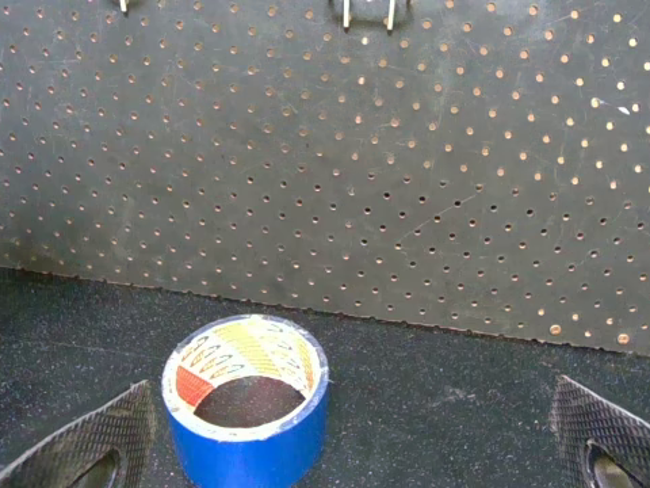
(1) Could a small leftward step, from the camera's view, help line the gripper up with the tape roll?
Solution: yes
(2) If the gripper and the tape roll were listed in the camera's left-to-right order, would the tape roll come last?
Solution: no
